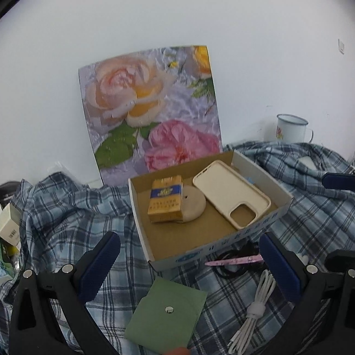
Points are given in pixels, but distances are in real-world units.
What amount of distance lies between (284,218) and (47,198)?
1.488 ft

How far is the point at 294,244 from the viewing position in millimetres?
192

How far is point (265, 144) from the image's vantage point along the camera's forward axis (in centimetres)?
39.5

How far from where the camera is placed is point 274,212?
0.214 meters

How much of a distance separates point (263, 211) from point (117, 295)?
9.60 inches

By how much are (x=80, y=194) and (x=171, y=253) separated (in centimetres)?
21.2

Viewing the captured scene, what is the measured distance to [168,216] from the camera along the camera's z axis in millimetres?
244

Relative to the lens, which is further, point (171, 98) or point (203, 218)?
point (171, 98)

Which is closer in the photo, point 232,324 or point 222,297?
point 232,324

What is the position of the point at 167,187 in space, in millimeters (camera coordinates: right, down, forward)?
(-17, 17, 281)

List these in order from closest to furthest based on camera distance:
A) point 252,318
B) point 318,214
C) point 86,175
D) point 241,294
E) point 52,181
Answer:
1. point 252,318
2. point 241,294
3. point 318,214
4. point 52,181
5. point 86,175

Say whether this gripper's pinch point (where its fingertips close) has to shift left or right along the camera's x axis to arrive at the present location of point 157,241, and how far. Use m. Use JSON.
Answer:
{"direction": "left", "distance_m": 0.040}

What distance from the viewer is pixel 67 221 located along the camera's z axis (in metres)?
0.275

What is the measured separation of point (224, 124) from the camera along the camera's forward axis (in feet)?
1.517

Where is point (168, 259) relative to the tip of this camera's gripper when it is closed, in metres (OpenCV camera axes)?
(-0.021, 0.056, 0.050)

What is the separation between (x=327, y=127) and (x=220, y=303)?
1003 millimetres

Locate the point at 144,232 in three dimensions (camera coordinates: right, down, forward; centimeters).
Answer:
(-5.0, 8.1, 23.9)

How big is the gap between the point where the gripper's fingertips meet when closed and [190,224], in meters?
0.135

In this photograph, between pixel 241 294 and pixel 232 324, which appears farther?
pixel 241 294

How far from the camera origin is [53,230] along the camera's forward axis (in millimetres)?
249

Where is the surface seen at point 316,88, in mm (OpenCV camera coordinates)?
(602, -412, 472)

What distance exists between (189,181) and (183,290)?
0.218m

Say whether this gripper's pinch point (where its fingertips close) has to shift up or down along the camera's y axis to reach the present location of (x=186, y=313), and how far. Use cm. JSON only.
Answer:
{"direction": "down", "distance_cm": 11.1}

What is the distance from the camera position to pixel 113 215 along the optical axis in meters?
0.287

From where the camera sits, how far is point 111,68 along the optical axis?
0.928 ft

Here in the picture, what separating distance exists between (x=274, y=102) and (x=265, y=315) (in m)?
0.589

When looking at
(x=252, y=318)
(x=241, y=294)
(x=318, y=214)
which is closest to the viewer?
(x=252, y=318)
